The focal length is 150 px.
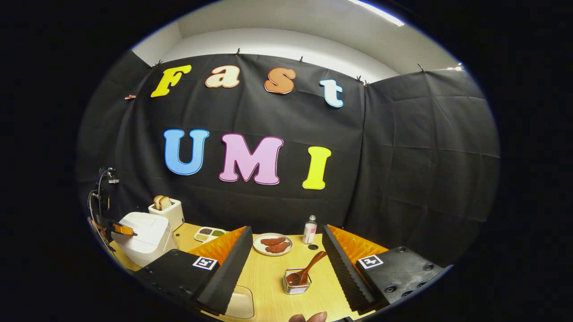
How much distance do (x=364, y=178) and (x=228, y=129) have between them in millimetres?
988

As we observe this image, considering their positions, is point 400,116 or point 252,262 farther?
point 400,116

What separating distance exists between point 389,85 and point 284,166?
119.7cm

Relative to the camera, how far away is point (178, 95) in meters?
0.630

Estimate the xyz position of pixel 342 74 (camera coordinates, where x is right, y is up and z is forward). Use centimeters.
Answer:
(49.2, 92.1, 97.0)

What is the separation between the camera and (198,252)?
7.3cm

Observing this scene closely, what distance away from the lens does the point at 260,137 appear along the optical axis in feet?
2.635

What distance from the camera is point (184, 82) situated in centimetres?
62.5

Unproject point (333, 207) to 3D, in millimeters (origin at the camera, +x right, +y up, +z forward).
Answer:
(332, -356, 950)

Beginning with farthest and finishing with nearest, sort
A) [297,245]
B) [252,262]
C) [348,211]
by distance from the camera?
[348,211], [297,245], [252,262]

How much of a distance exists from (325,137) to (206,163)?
0.773 m

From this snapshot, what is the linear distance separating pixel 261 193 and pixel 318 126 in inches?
23.77

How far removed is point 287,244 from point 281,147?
612mm

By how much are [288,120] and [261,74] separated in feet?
1.442

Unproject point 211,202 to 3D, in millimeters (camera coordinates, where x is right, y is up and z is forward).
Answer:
(-465, -262, 748)

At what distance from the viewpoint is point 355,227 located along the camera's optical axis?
85.6 cm

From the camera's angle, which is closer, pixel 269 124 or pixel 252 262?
pixel 252 262

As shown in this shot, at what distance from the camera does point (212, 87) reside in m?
0.704

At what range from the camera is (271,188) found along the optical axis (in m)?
0.834

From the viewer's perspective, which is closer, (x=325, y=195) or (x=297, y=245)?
(x=297, y=245)

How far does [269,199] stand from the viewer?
32.84 inches

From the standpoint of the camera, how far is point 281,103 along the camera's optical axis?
2.736ft

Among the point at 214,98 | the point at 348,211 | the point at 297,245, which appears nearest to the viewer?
the point at 297,245
